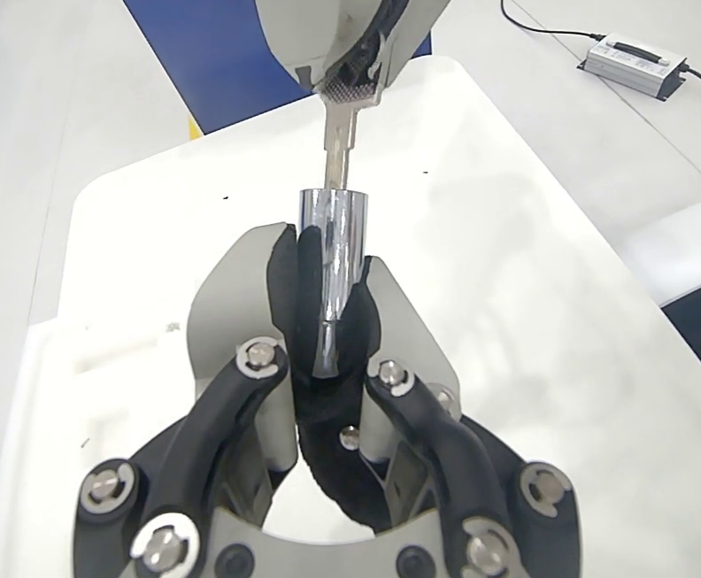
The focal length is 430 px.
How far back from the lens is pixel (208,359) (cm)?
Approximately 9.0 centimeters.
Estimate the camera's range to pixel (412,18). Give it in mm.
It's 109 millimeters away.
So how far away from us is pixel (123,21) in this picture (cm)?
Close to 221.5 centimeters.
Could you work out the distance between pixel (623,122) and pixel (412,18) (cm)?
They're about 146.4 centimeters apart.
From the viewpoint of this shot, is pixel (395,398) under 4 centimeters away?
No.
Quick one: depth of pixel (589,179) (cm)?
Estimated at 118.4 centimeters.
